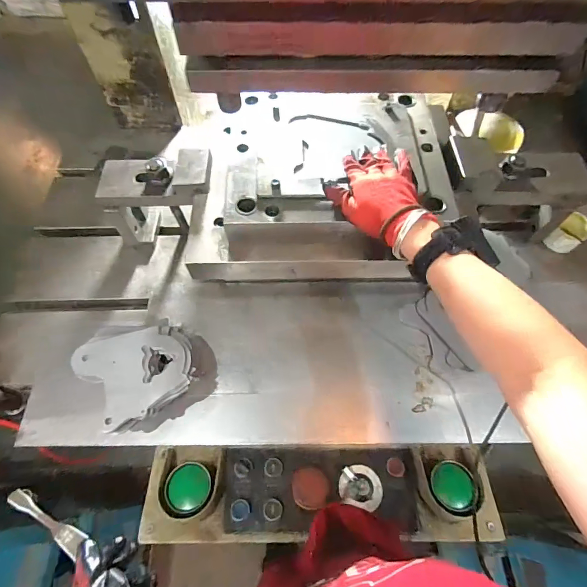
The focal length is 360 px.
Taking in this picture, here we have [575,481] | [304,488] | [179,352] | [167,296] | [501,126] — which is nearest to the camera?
[575,481]

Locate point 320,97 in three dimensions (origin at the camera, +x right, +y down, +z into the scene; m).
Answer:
(0.044, -0.322, 0.588)

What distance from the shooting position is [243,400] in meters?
0.572

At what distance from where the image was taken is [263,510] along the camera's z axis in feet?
1.791

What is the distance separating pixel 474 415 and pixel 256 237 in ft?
1.375

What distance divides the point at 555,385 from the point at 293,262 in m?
0.342

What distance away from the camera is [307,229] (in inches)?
19.74

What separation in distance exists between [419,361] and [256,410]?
278mm

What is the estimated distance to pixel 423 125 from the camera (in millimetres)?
564

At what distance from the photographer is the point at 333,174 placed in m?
0.510

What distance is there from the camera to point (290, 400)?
0.576 m

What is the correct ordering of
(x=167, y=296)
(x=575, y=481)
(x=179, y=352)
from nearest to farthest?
(x=575, y=481) < (x=179, y=352) < (x=167, y=296)

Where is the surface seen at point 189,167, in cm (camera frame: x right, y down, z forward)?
(-16.1, -19.5, 55.7)

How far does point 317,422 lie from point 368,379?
0.106 meters

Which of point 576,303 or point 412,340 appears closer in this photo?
point 412,340

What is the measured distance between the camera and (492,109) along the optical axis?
1.164 feet

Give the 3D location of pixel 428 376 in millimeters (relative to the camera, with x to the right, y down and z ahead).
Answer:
(217, 134, 577)

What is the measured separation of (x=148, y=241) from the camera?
0.690 metres

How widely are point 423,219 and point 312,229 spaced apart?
0.502 feet

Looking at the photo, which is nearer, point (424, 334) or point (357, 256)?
point (357, 256)

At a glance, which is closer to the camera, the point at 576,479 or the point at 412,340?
the point at 576,479

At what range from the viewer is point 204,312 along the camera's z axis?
0.626 metres

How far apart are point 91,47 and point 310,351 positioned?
69.2 centimetres
